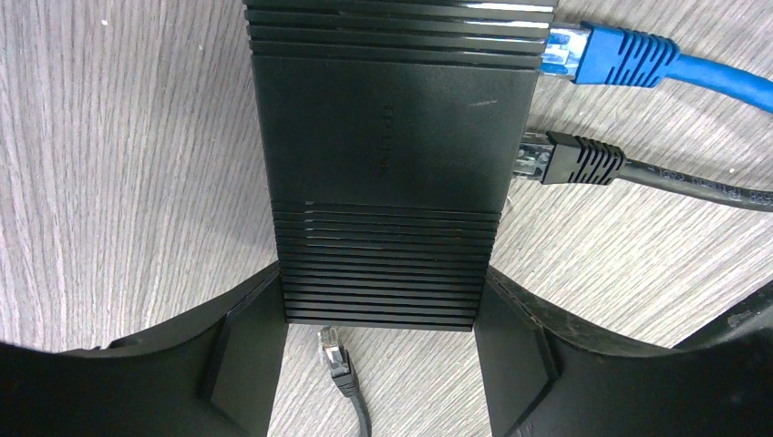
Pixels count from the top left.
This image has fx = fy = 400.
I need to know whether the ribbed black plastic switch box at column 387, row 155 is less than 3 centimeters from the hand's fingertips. no
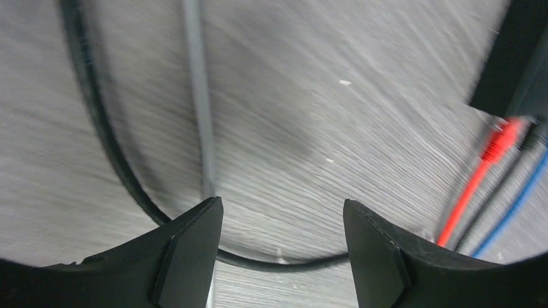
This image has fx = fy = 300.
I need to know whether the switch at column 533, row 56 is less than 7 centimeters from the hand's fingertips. no
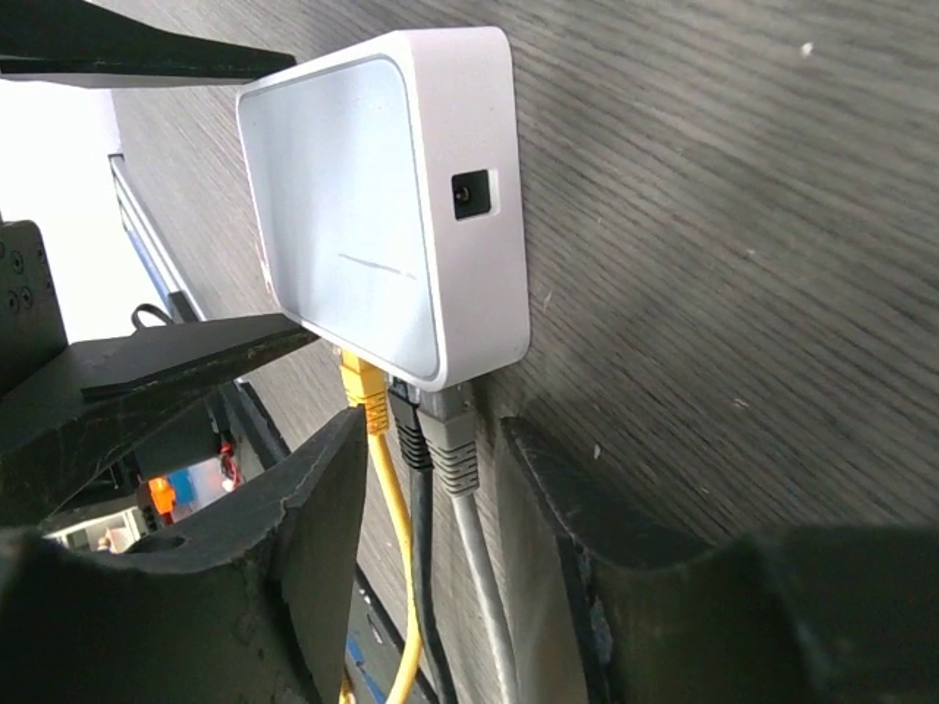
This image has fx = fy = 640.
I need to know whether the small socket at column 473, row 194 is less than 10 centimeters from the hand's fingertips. yes
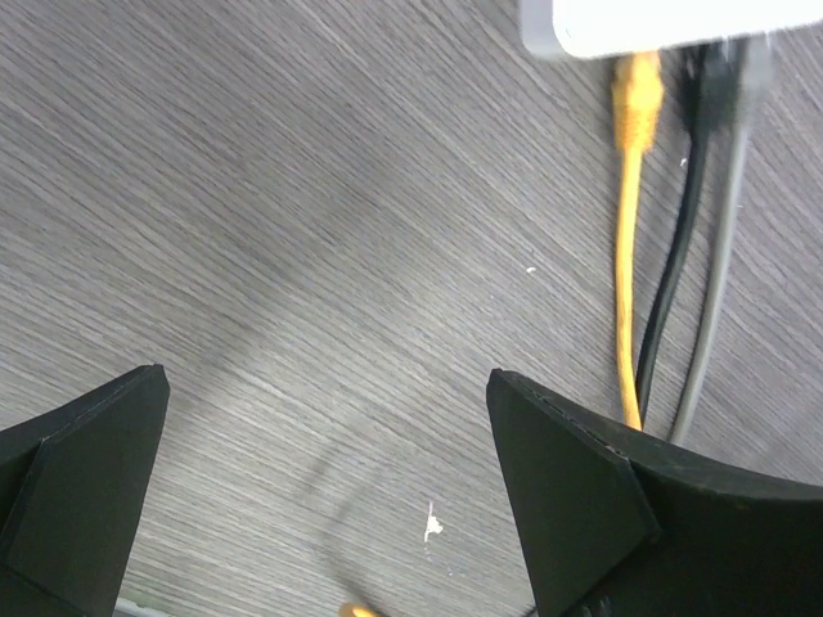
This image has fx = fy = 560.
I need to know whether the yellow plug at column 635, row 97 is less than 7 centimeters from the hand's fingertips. no
